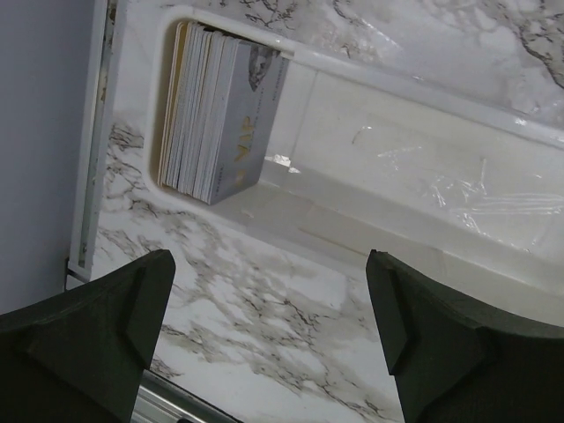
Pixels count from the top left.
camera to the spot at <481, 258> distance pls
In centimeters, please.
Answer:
21.7 centimeters
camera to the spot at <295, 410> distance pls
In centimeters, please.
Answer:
31.4 centimeters
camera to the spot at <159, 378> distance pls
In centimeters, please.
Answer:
35.5 centimeters
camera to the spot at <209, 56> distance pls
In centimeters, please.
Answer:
16.1 centimeters
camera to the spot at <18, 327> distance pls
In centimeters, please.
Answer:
6.8 centimeters
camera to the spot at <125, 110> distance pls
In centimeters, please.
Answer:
25.1 centimeters
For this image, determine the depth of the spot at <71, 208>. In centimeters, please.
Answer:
33.1 centimeters
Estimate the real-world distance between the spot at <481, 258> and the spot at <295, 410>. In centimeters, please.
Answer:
21.3 centimeters
